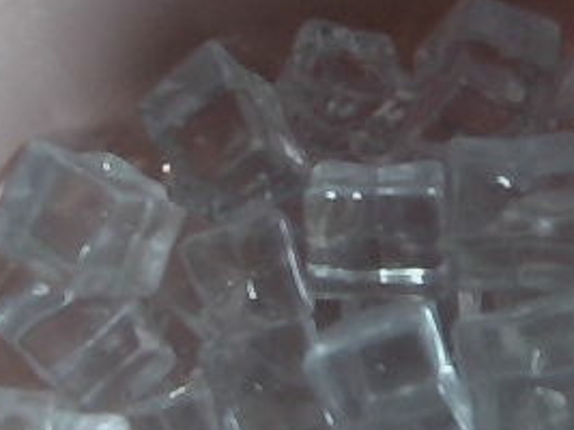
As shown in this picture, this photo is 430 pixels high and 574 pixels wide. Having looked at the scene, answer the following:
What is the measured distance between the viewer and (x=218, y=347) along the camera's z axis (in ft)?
0.56

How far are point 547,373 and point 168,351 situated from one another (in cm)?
6.5

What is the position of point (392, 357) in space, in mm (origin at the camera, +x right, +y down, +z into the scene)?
(18, 24, 166)

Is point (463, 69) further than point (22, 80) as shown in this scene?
Yes

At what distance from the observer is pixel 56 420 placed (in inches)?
6.82

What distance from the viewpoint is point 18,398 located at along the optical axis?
0.18 m

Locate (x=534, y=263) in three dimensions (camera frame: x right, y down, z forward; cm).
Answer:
(4.2, 0.8, 16.5)

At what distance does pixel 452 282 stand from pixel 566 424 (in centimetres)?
3.0

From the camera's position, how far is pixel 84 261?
17.0 cm

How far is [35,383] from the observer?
183 mm

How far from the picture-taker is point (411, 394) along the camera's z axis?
16.5 centimetres

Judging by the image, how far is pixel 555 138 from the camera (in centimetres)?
16.4

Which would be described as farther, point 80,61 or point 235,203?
point 235,203

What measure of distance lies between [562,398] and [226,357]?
0.06 metres

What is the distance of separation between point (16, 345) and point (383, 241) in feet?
0.22

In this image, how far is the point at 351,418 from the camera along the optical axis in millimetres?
166

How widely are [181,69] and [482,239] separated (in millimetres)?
59

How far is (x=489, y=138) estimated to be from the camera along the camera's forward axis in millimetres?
168

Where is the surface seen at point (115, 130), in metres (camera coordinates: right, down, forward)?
(-0.029, -0.015, 0.172)

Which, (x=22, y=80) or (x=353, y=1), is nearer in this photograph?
(x=22, y=80)

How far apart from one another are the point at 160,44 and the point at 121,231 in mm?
32
